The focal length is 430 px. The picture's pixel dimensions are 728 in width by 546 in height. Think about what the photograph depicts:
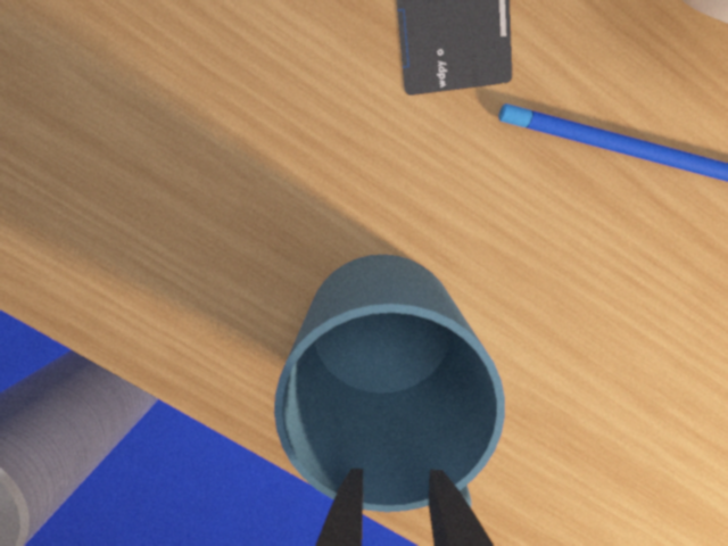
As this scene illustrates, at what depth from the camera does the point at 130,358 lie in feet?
0.831

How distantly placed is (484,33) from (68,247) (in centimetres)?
24.5

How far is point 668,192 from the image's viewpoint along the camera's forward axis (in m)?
0.228

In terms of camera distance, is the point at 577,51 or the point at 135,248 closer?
the point at 577,51

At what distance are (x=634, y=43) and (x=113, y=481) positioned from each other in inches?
60.46

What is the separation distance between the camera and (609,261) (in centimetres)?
23.7

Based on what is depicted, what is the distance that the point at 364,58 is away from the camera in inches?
8.45

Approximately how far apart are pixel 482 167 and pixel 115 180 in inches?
7.65

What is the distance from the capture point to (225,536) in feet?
4.260

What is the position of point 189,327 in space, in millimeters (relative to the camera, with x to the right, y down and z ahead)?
(-100, 31, 248)

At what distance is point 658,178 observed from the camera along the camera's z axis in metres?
0.226

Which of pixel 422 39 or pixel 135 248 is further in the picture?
pixel 135 248

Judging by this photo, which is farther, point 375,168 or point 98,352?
point 98,352

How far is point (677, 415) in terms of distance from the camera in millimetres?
258

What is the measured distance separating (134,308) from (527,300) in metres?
0.222

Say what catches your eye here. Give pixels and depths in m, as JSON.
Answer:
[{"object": "pen", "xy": [613, 141], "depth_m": 0.214}, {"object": "mug", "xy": [388, 387], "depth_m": 0.251}]

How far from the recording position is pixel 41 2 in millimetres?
210

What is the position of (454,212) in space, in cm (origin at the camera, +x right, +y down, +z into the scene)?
(4.8, -3.3, 23.2)
